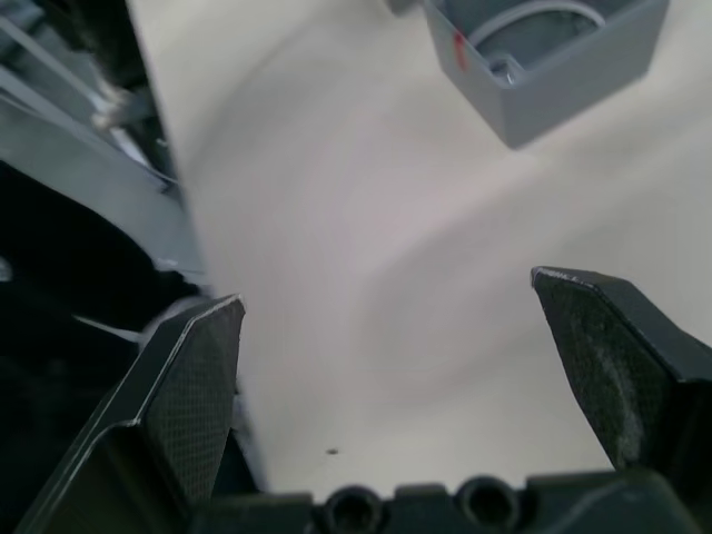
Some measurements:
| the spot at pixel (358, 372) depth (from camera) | 20 cm |
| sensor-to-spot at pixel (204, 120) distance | 31 cm |
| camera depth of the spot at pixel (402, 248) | 21 cm |
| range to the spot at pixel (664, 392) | 6 cm |
